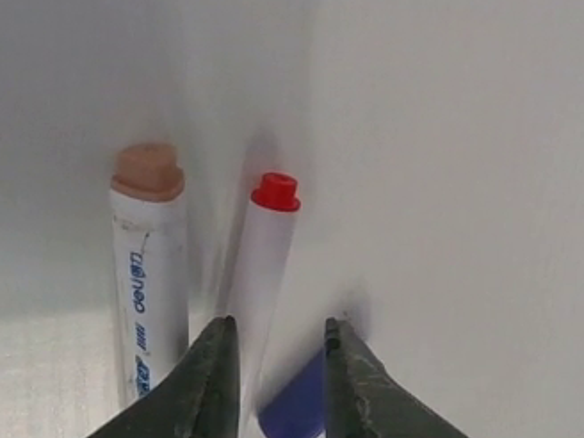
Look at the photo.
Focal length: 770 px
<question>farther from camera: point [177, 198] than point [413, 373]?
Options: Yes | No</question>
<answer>No</answer>
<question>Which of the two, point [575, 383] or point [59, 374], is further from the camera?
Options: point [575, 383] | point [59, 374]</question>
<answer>point [575, 383]</answer>
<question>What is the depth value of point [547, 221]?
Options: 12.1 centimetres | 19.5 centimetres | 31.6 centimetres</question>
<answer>19.5 centimetres</answer>
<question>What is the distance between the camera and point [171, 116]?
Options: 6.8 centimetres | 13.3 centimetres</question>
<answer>13.3 centimetres</answer>
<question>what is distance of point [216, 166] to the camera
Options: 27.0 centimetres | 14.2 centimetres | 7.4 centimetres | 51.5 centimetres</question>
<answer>14.2 centimetres</answer>
